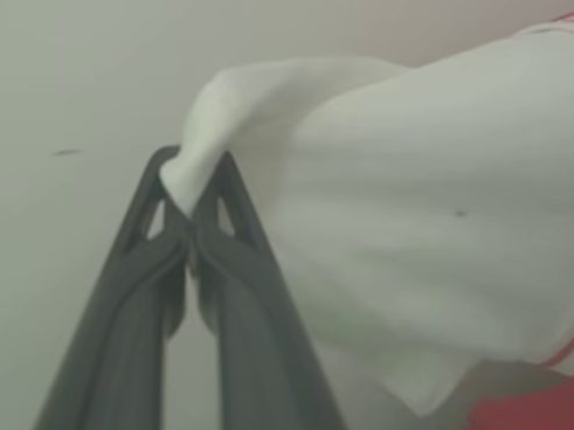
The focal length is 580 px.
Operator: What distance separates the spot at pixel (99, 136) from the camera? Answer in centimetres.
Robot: I'd estimate 27.5 cm.
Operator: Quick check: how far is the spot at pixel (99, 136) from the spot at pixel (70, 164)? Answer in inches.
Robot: Straight line: 0.8 in.
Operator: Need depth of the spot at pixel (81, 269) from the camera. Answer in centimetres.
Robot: 31.0 cm from the camera.
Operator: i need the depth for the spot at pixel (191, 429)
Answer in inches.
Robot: 14.8 in from the camera.
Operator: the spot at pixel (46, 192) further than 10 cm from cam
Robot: Yep.
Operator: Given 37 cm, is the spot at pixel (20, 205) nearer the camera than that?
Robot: Yep.
